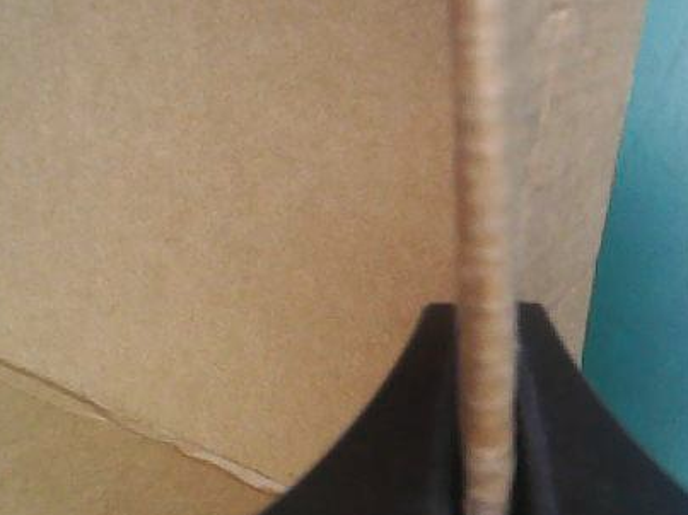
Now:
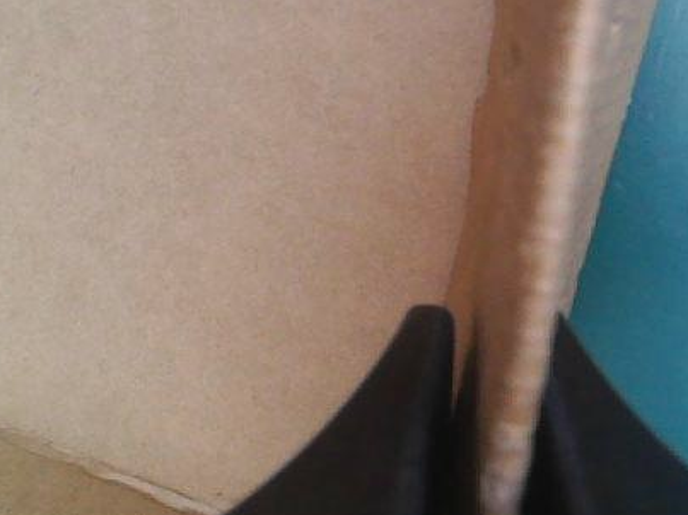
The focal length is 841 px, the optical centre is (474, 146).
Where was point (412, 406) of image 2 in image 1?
on the gripper
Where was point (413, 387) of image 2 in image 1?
on the gripper
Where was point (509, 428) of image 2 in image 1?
moved
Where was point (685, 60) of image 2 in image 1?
out of view
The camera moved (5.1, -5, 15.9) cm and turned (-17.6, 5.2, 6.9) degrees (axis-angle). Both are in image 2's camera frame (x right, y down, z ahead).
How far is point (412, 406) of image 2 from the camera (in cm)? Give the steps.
In image 1: it moves with the camera, so can't triangulate
Depth ≈ 8.9 cm
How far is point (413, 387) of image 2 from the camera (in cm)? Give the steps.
In image 1: it moves with the camera, so can't triangulate
Depth ≈ 9.3 cm
